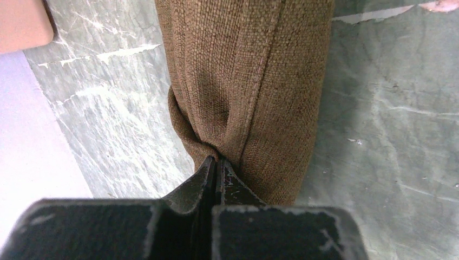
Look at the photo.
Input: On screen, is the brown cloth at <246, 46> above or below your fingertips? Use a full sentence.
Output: In the 2D image, the brown cloth at <246, 46> is above the fingertips.
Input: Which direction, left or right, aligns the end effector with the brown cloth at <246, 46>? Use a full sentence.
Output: Measured against the claw, the brown cloth at <246, 46> lies right.
